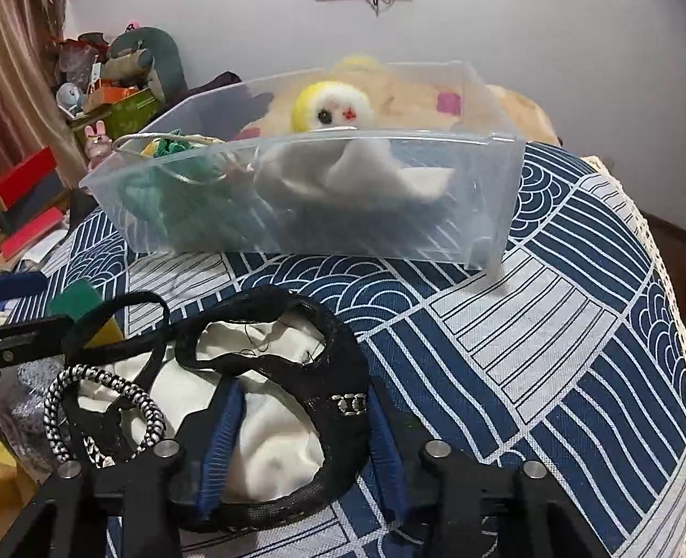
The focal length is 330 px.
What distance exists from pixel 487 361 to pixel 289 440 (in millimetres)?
84

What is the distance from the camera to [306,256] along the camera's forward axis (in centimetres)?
18.4

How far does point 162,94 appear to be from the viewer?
4.266 ft

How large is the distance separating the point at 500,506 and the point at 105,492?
94 millimetres

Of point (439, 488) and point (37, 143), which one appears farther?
point (37, 143)

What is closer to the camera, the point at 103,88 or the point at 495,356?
the point at 495,356

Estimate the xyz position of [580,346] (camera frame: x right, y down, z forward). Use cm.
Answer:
(10.7, 2.7, 12.0)

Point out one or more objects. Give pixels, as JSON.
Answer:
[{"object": "black-and-white cord", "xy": [103, 411]}]

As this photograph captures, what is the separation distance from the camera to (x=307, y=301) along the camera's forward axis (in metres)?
0.127

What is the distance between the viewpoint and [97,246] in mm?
245

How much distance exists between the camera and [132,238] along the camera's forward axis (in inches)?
8.10

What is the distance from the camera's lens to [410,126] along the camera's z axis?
0.270 metres

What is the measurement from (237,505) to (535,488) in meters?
0.086

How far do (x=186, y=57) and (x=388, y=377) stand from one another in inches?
73.64

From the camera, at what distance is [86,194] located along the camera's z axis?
2.028ft

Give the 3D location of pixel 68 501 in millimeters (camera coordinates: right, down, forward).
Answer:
(-58, 48, 41)

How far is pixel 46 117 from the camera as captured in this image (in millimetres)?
1048
